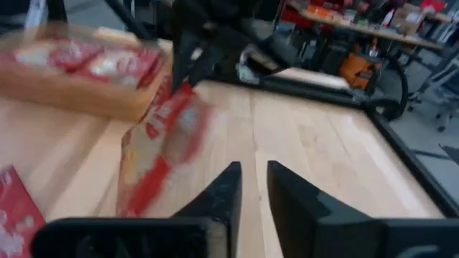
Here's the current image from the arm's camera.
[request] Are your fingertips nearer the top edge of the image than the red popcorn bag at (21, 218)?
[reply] yes
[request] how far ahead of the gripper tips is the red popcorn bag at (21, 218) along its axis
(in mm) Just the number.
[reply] 79
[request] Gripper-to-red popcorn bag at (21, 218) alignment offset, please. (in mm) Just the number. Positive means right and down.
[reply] -209, 98
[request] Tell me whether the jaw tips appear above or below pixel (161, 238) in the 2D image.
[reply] above
